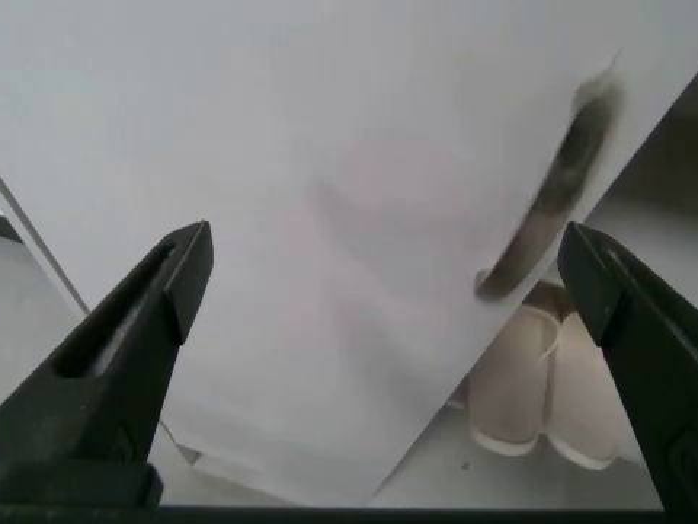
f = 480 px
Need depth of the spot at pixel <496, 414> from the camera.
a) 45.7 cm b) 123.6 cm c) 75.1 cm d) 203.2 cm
a
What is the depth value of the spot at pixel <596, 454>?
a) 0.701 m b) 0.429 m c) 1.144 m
b
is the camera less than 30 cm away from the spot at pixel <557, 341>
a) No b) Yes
a
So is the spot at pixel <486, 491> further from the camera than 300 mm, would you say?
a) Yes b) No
a
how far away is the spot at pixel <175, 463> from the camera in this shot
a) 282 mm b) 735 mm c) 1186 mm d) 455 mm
b
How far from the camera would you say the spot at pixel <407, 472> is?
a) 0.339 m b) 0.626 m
b
